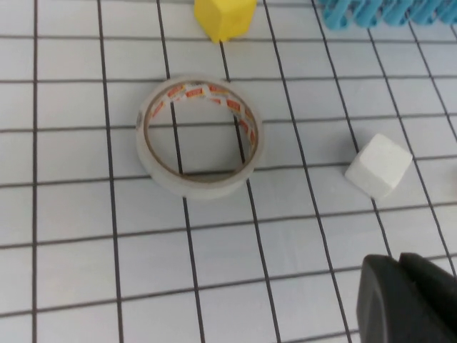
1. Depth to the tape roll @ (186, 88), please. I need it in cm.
Roughly 35.1 centimetres from the viewpoint.
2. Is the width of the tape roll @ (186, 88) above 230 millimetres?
No
